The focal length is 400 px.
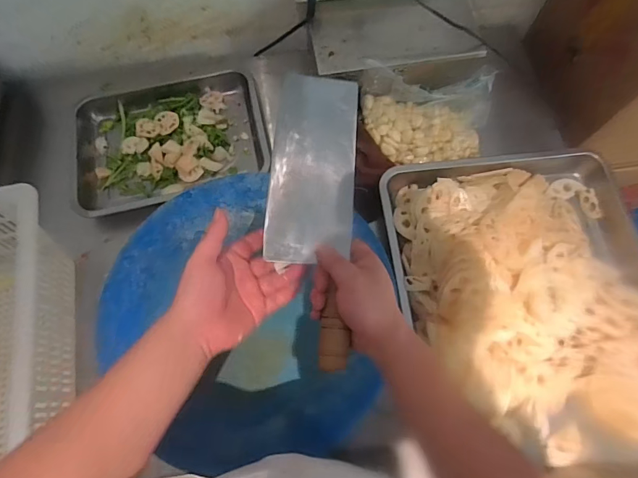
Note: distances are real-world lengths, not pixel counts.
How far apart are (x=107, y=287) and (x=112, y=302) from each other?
2.4 centimetres

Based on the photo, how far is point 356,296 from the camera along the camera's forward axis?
1.291 feet

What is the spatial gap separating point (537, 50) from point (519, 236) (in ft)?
1.585

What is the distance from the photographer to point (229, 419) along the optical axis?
517 mm

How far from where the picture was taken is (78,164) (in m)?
0.738

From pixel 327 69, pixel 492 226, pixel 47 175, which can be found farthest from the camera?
pixel 47 175

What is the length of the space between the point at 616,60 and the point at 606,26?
0.063 metres

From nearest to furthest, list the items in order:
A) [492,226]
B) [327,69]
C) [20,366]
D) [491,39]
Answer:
1. [20,366]
2. [492,226]
3. [327,69]
4. [491,39]

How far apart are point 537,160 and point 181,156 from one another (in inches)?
24.87

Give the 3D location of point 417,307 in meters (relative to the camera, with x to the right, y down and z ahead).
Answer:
(0.150, 0.103, 0.609)

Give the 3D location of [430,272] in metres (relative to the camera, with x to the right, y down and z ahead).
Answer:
(0.170, 0.050, 0.609)

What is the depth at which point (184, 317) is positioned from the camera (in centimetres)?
37.0

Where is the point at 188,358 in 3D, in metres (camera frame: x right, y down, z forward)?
(-0.117, 0.108, 0.367)

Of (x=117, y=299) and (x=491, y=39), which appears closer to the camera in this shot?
(x=117, y=299)

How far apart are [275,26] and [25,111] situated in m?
0.585

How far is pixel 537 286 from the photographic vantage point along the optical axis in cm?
62.5

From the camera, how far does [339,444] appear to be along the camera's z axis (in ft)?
1.701

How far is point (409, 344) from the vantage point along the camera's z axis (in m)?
0.373

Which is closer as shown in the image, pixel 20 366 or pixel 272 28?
pixel 20 366

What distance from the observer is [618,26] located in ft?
2.056

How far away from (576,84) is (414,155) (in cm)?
35.0

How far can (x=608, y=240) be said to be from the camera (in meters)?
0.666

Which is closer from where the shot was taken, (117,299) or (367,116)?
(117,299)
